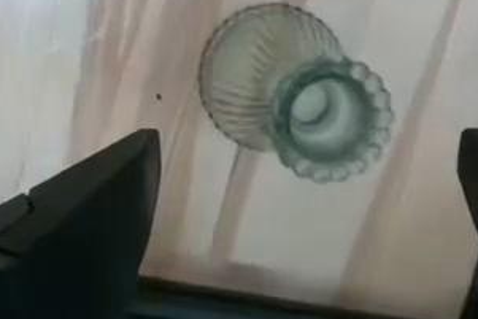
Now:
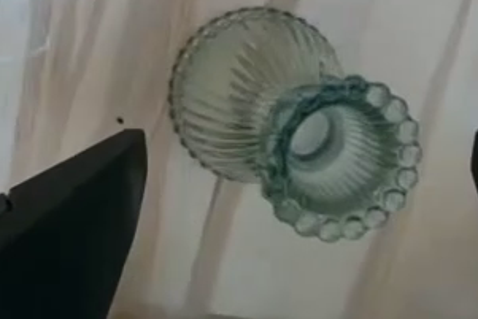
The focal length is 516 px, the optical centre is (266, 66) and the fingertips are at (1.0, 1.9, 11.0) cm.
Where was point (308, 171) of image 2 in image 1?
[308, 132]
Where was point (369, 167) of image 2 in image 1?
[353, 128]
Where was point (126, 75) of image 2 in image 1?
[163, 58]
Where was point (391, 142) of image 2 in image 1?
[370, 108]
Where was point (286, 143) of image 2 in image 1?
[289, 107]
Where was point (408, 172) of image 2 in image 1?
[382, 131]
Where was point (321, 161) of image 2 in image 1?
[319, 125]
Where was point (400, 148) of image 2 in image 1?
[377, 113]
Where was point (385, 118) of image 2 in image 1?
[365, 89]
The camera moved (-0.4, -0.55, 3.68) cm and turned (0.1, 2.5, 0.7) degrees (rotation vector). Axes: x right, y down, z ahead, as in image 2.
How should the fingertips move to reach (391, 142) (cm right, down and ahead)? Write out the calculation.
In image 1: (370, 108)
Lens distortion: small
With the camera's turn undone = (370, 108) rotated by (-0.1, -2.5, -0.7) degrees = (347, 107)
Shift in x = 347 − 391 = -44 px
Pixels from centre = 347 − 266 = 81 px
Depth = (focal length × move right − pixels from centre × move ahead) / shift = (516 × (-0.4) − 81 × 3.68) / (-44) = (-206.4 − 298.08) / (-44) = -504.48 / (-44) = 11.5 cm
Right of the camera = (x − centre x) × depth / focal length = (391 − 266) × 11.5 / 516 = 2.8 cm
Down from the camera = (y − centre y) × depth / focal length = (142 − 66) × 11.5 / 516 = 1.7 cm
From the fingertips = (right, down, depth) − fingertips = (2.8, 1.7, 11.5) − (1.0, 1.9, 11.0) = (1.8, -0.2, 0.5) cm
Between the fingers? maybe
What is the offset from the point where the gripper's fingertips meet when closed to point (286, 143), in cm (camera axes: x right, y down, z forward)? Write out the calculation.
In image 1: (289, 107)
Lens distortion: small
With the camera's turn undone = (289, 107) rotated by (-0.1, -2.5, -0.7) degrees = (267, 108)
Shift in y = 108 − 143 = -35 px
Pixels from centre = 108 − 66 = 42 px
Depth = (focal length × move down − pixels from centre × move ahead) / shift = (516 × (-0.55) − 42 × 3.68) / (-35) = (-283.8 − 154.56) / (-35) = -438.36 / (-35) = 12.5 cm
Right of the camera = (x − centre x) × depth / focal length = (286 − 266) × 12.5 / 516 = 0.5 cm
Down from the camera = (y − centre y) × depth / focal length = (143 − 66) × 12.5 / 516 = 1.9 cm
From the fingertips = (right, down, depth) − fingertips = (0.5, 1.9, 12.5) − (1.0, 1.9, 11.0) = (-0.5, 0.0, 1.5) cm
Between the fingers? maybe
